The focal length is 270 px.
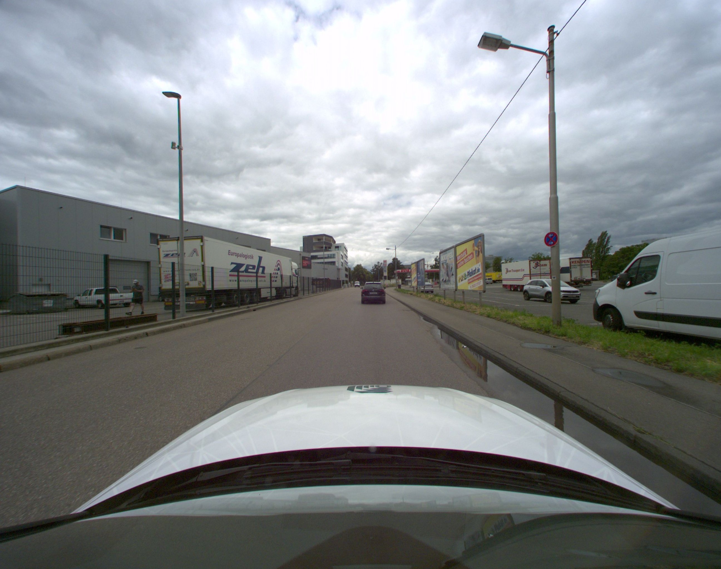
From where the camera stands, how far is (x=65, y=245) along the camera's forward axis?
2392cm

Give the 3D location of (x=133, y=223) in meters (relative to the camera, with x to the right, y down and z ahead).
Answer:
(-24.69, -6.24, 28.72)

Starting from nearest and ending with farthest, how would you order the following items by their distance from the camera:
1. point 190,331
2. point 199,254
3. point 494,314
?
point 190,331
point 494,314
point 199,254

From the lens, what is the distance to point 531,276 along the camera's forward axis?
108 feet

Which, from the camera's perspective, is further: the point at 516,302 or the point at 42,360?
the point at 516,302

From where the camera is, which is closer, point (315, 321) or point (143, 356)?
point (143, 356)

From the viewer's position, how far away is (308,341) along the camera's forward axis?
716cm

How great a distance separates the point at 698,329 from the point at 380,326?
7437mm

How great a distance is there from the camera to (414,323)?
10.1 m

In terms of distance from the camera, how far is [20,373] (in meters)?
4.71

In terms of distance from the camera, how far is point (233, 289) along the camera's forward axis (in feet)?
47.1

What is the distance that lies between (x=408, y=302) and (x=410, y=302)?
0.43ft

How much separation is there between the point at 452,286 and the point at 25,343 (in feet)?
57.5

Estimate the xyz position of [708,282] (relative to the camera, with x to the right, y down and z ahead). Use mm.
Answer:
(6707, -1, 5275)

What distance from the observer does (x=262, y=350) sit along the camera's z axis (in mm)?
6295

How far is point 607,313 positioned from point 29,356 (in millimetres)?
13774

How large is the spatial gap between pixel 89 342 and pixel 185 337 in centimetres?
195

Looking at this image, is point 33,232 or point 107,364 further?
point 33,232

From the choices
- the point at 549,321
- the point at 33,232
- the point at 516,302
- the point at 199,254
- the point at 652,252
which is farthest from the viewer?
the point at 33,232

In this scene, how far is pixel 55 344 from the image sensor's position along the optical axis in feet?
19.9

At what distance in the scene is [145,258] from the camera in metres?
29.7

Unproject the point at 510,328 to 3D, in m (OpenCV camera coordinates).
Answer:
(4.15, 1.30, 7.74)

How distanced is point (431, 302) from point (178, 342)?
47.5 feet
